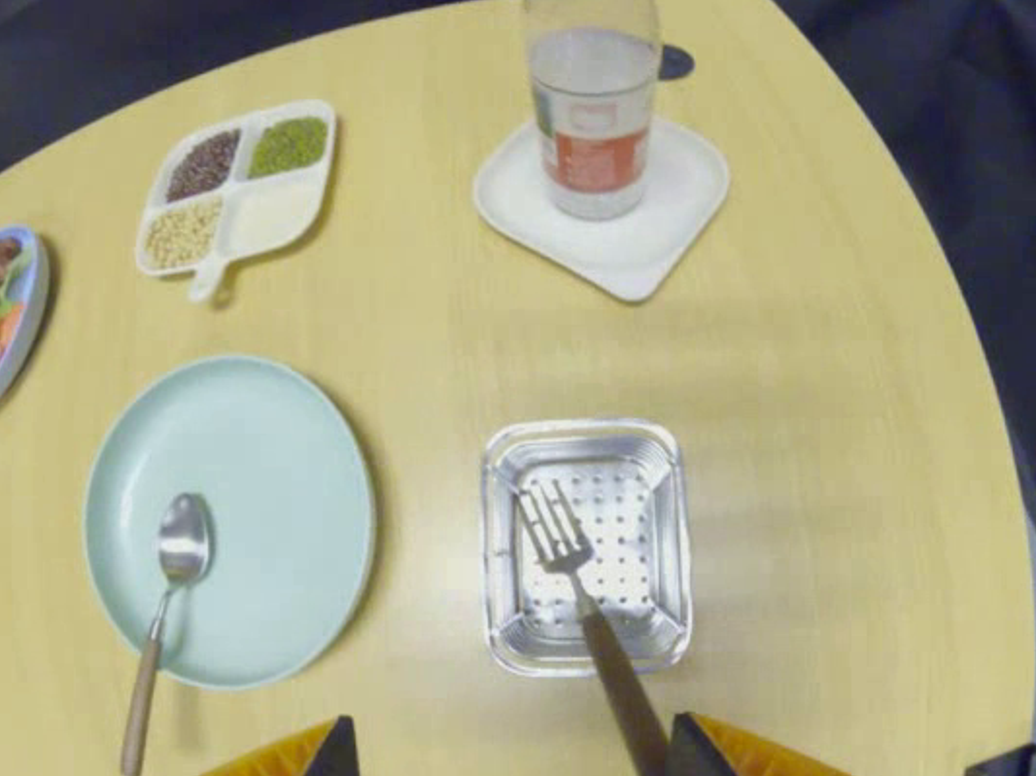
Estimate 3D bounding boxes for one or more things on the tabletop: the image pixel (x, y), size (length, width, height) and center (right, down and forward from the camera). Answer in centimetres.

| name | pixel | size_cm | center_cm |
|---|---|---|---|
| light blue round plate | [284, 483] | [21.9, 20.8, 1.7] | [-18.1, 8.1, 32.9] |

